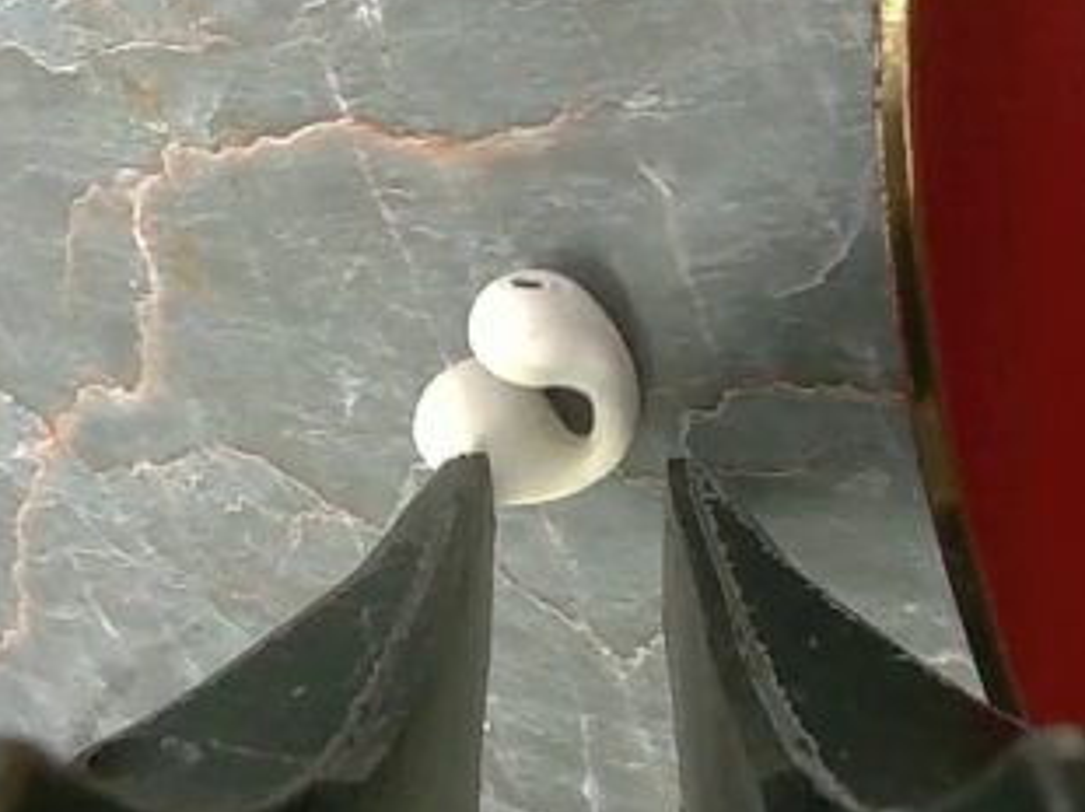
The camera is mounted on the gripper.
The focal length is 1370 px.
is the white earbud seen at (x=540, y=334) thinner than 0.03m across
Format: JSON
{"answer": true}
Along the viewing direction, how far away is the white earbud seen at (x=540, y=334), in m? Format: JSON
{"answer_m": 0.144}
